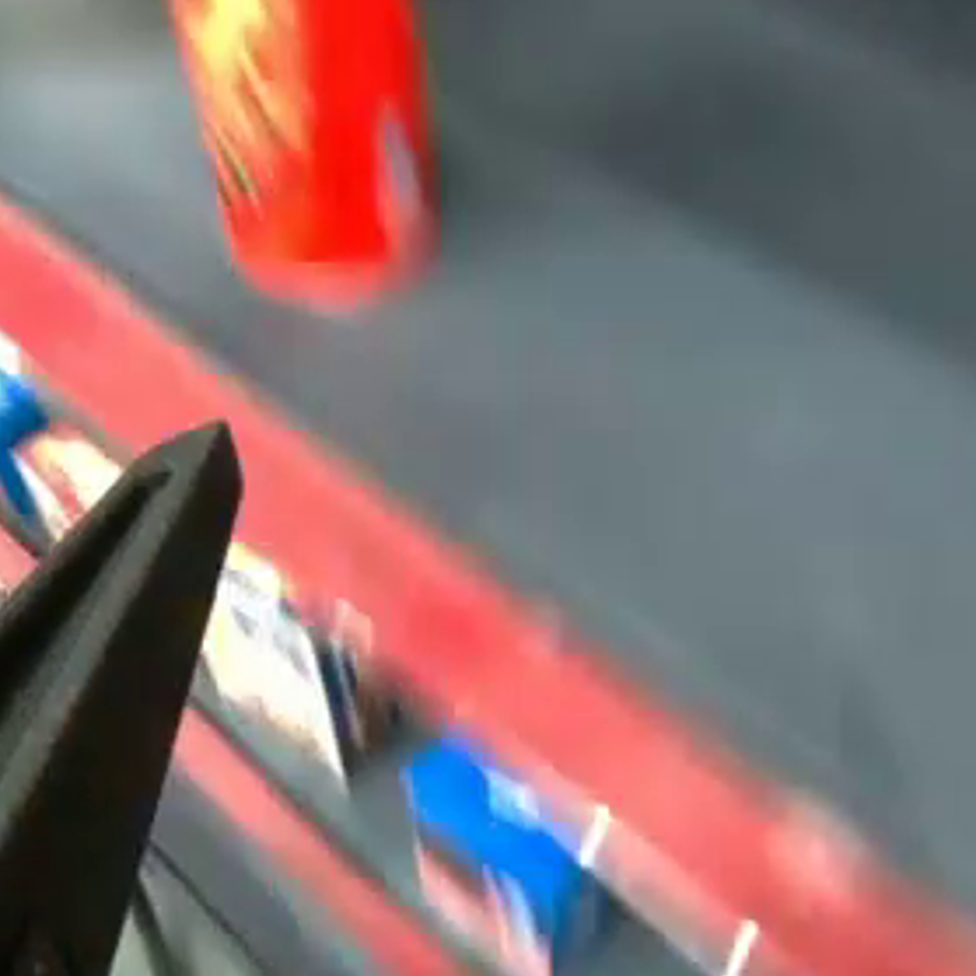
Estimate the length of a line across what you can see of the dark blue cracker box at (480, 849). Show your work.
Real size ≈ 12.5 cm
Edges: (406, 775), (581, 951)
Apparent size = √((581 − 406)² + (951 − 775)²) = 248 px
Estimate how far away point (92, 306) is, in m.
0.344
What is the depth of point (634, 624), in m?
0.276
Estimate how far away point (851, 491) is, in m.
0.305
